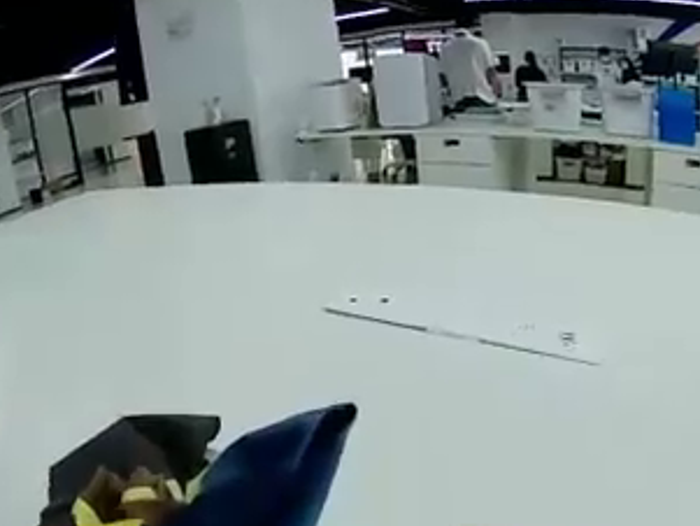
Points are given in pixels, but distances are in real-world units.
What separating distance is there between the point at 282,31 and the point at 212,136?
843mm

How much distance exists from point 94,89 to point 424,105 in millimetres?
5210

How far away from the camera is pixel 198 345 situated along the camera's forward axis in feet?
1.56

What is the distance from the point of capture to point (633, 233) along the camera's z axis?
69.6 centimetres

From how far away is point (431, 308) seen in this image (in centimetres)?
50.9

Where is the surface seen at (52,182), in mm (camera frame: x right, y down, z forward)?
(-3927, -1159, 5634)

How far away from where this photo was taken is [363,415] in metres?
0.35

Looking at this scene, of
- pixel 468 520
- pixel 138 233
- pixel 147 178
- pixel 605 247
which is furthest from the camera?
pixel 147 178

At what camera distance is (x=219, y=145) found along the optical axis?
270.6 cm

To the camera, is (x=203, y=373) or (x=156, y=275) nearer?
(x=203, y=373)

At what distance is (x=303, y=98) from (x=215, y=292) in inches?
105.87

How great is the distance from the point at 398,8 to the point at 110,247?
591.1 centimetres

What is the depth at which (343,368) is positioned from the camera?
417 millimetres

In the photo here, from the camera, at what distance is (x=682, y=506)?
0.732ft

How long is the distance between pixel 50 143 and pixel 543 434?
690.5 centimetres

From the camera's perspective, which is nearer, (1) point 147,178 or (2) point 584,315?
(2) point 584,315

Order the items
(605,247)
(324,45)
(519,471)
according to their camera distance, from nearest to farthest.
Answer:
(519,471) < (605,247) < (324,45)

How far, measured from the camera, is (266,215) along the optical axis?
3.219 ft

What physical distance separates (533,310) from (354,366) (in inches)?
8.03

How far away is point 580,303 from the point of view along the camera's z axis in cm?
48.8

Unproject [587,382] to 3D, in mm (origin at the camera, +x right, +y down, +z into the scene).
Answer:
(196, 92, 358)

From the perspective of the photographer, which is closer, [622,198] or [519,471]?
[519,471]

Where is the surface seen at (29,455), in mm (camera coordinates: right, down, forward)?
(-256, 153, 312)
